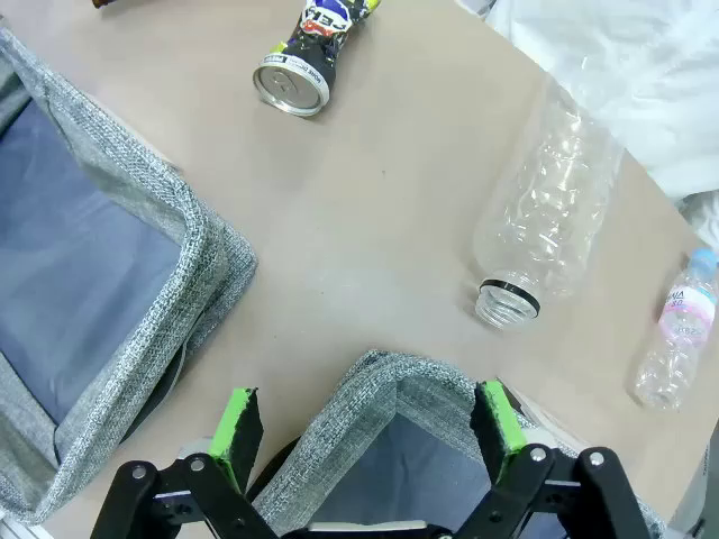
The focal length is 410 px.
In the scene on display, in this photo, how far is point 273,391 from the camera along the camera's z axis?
0.831 feet

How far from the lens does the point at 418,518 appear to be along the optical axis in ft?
0.806

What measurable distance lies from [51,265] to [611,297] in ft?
1.481

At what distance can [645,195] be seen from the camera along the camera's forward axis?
330mm

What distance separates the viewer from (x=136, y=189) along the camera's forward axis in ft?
0.590

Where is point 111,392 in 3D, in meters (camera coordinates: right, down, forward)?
(-0.107, 0.049, 0.147)

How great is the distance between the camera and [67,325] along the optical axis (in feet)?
0.763

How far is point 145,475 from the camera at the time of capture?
8.4 cm

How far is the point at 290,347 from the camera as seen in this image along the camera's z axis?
259 millimetres

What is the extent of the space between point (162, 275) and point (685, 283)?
17.34 inches

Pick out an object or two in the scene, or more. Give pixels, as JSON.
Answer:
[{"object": "small clear bottle", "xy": [674, 338]}, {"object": "large clear bottle", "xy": [545, 215]}]

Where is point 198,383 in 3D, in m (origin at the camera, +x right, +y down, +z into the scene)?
(-0.106, 0.069, 0.246)

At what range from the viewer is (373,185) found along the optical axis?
28.5 centimetres

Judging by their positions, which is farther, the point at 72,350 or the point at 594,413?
the point at 594,413

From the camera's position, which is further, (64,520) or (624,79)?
(624,79)

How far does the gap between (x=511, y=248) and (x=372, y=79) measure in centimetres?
17.5

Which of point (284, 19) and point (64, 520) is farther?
point (284, 19)

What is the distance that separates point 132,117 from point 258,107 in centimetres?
10.4
